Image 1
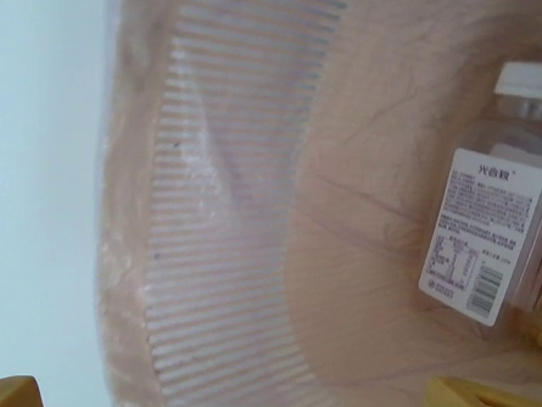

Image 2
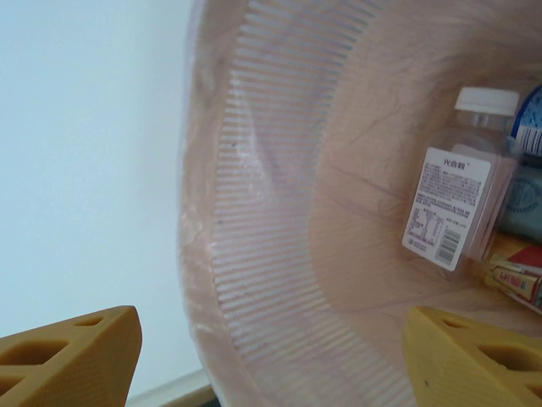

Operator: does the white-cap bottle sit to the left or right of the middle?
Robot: right
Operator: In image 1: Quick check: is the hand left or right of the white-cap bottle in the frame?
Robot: left
